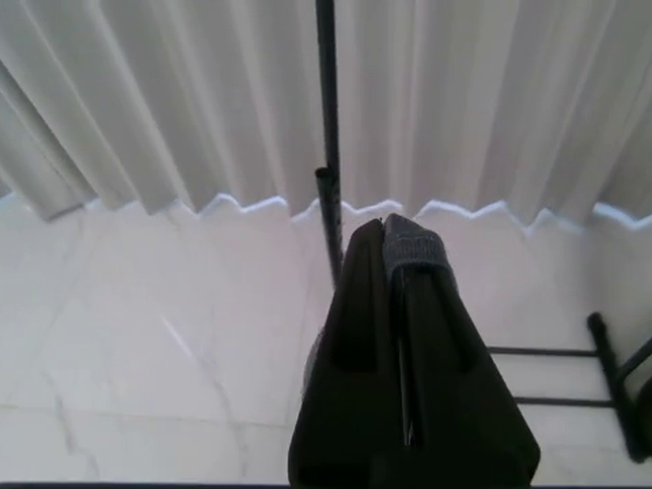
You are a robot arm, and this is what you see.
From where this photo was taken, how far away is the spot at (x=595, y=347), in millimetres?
Depth: 1208 millimetres.

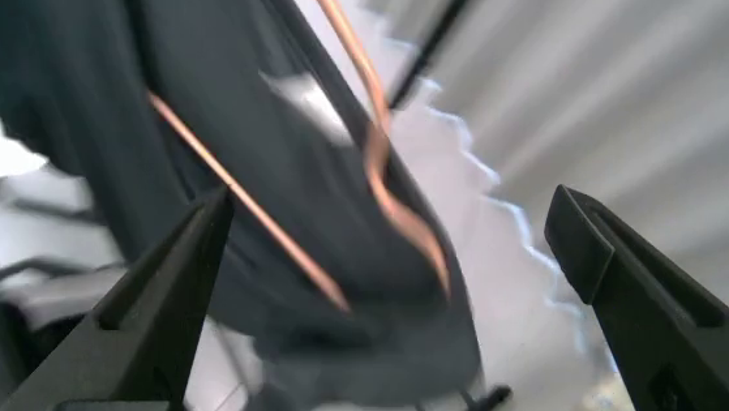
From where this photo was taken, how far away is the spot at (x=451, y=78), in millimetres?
Depth: 1532 millimetres.

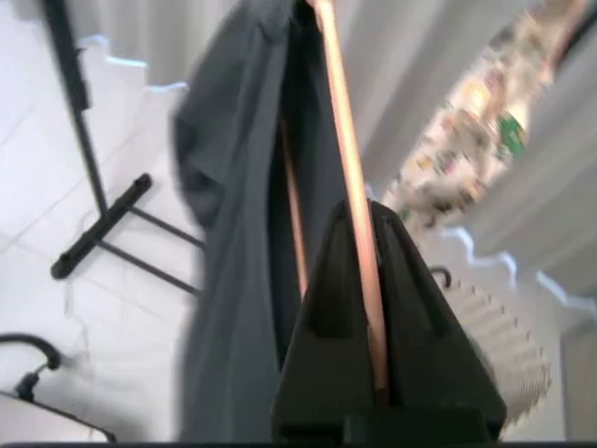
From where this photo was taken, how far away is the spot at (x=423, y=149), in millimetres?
Depth: 658 millimetres.

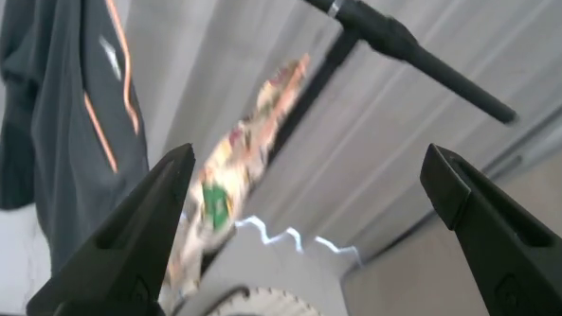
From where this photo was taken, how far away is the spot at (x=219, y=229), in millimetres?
Depth: 258 millimetres.

